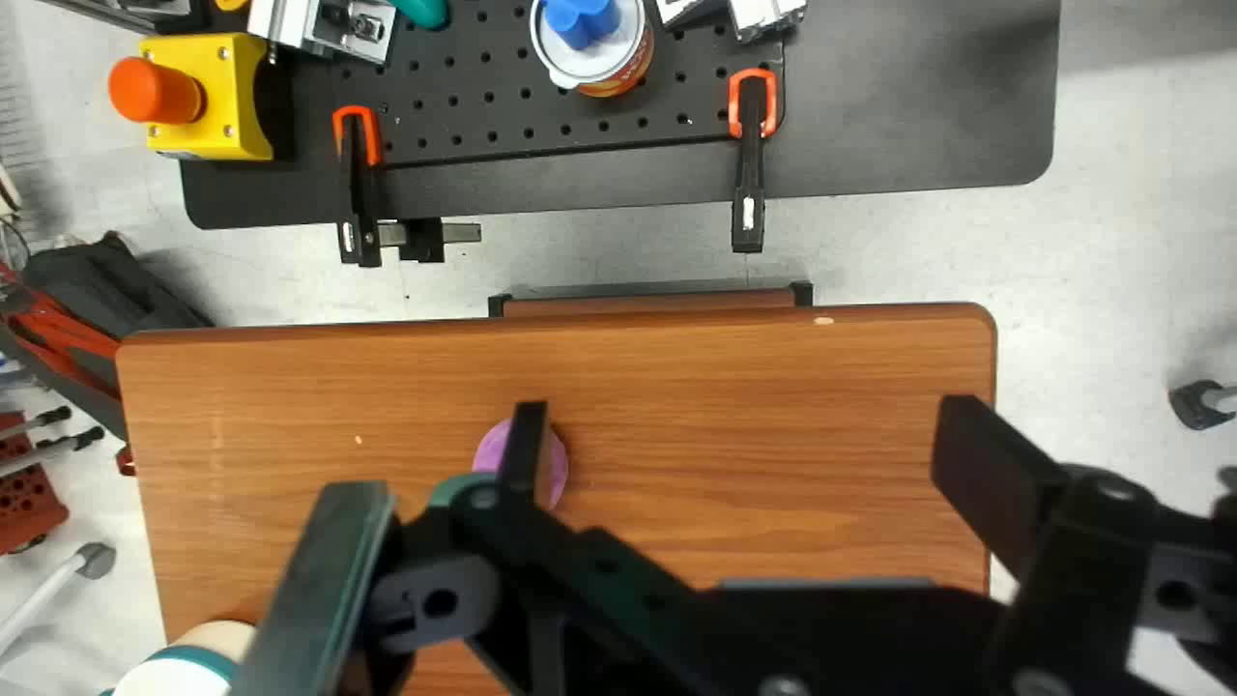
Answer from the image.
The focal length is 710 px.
Set the gripper width for the orange button located at (152, 90): how wide is it? (in metres)
I'd estimate 0.035 metres.
Let me know the depth of the orange button located at (152, 90). (in metres)
Roughly 0.437 metres from the viewpoint.
